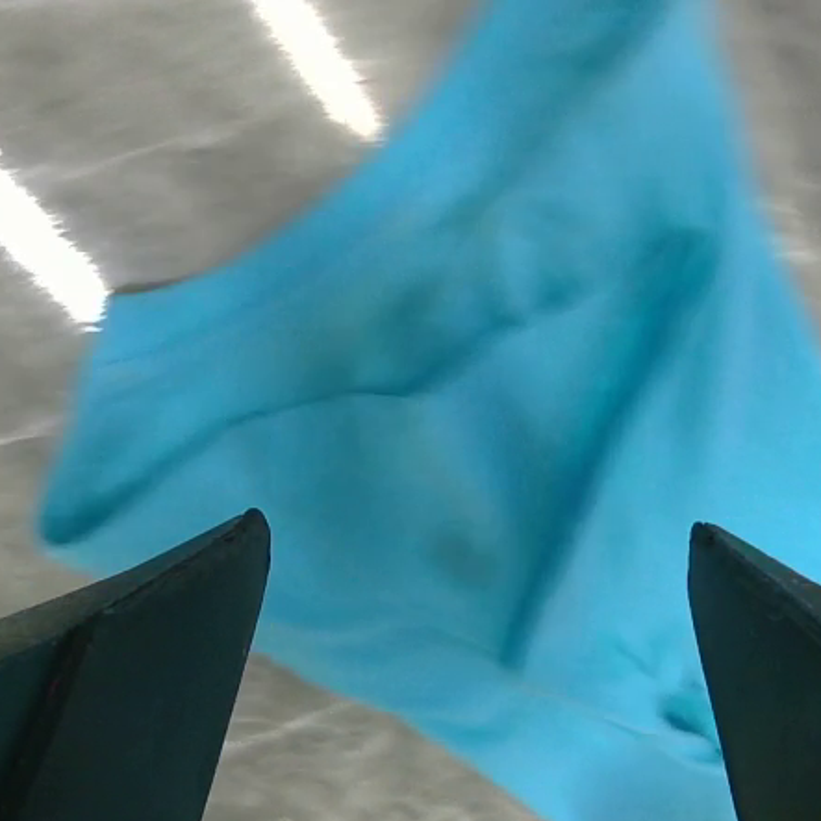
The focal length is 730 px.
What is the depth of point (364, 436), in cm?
23.2
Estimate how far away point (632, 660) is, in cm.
30.8
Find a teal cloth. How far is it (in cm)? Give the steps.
Position in the image: (527, 356)
Endpoints: (398, 714), (735, 117)
Apparent size = sqrt((735 - 398)^2 + (714 - 117)^2) = 686 px
True size ≈ 24.3 cm
Distance = focal length * true size / apparent size = 730 * 24.3 / 686 = 25.9 cm
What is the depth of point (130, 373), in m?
0.203
